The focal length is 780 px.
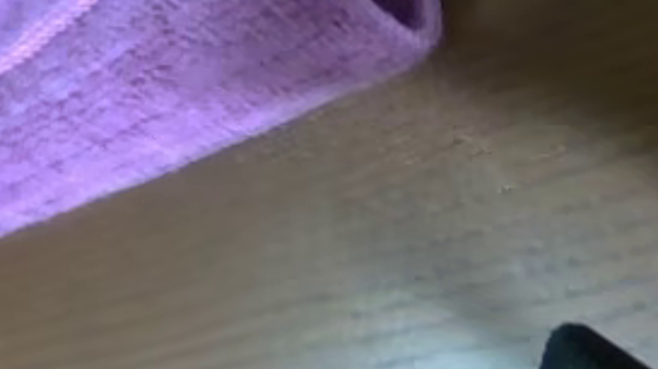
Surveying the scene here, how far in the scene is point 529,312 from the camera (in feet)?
0.518

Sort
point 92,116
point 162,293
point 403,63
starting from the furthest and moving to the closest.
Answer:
1. point 162,293
2. point 92,116
3. point 403,63

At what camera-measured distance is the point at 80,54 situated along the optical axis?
0.530 ft

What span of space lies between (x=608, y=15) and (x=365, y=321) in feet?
0.257

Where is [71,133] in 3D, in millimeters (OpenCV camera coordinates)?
(-59, -12, 175)

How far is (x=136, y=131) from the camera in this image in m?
0.170

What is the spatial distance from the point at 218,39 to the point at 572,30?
2.64 inches

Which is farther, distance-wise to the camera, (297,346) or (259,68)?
(297,346)

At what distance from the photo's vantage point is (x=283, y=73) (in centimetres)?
15.3

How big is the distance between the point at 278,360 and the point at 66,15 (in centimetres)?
8.9

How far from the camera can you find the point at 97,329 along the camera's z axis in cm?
20.2

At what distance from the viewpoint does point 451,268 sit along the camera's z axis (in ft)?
0.534

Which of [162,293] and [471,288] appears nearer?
[471,288]

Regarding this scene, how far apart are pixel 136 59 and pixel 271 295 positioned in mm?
61

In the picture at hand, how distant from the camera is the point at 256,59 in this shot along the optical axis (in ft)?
0.496

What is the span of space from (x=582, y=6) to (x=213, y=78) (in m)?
0.072

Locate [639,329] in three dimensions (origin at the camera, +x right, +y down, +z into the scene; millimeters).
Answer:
(55, 25, 150)

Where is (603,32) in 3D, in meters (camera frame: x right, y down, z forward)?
(0.050, -0.028, 0.147)

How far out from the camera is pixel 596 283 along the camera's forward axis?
0.499 feet

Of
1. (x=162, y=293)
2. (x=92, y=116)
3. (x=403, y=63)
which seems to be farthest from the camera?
(x=162, y=293)

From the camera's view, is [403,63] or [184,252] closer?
[403,63]

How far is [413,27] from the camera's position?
149 mm

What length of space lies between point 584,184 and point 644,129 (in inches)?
0.57
